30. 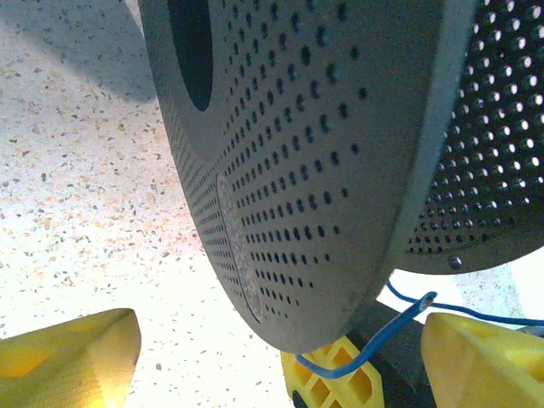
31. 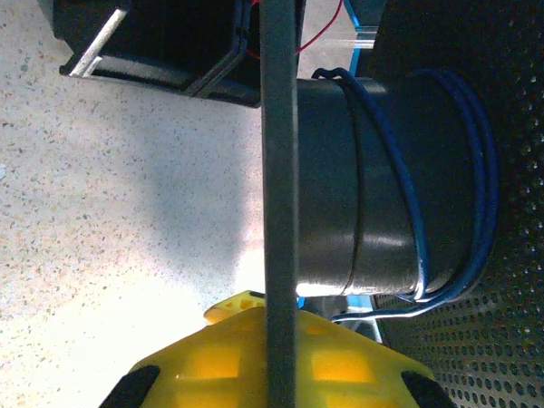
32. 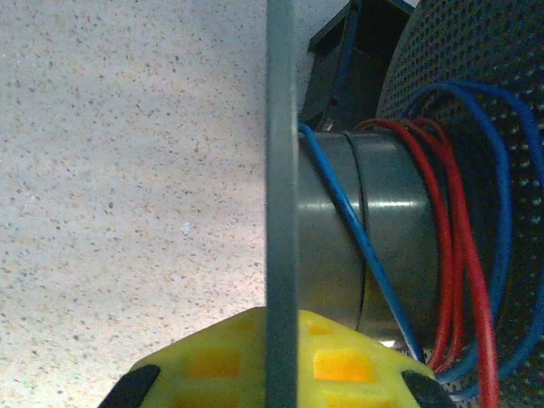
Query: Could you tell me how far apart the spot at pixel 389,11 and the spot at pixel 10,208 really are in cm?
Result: ~35.9 cm.
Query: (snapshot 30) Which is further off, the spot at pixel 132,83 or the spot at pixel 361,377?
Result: The spot at pixel 132,83.
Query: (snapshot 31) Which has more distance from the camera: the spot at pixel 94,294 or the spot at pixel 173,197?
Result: The spot at pixel 173,197.
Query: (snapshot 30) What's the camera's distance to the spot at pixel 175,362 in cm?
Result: ~22.7 cm.
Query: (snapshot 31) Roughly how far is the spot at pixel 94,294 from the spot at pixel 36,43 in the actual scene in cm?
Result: ~20.6 cm.
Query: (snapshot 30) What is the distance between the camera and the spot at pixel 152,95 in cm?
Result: ~19.9 cm.
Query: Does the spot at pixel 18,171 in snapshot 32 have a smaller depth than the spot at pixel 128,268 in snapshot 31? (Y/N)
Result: Y.
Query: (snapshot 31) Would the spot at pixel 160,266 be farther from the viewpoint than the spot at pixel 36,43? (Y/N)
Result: Y.
